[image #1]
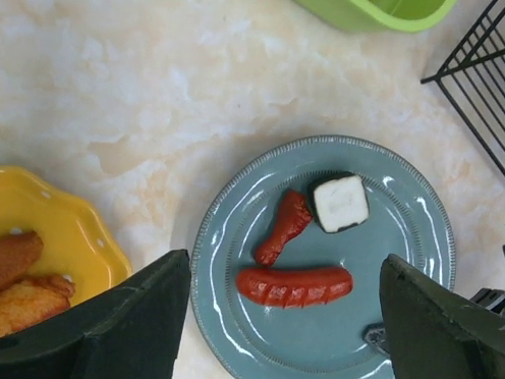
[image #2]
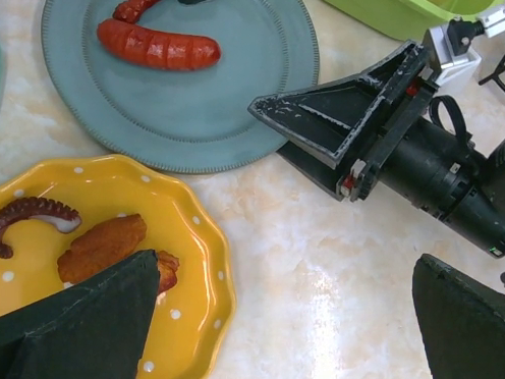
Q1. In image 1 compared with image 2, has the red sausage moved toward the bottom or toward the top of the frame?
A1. Toward the bottom.

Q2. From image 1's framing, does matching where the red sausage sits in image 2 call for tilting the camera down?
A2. Yes.

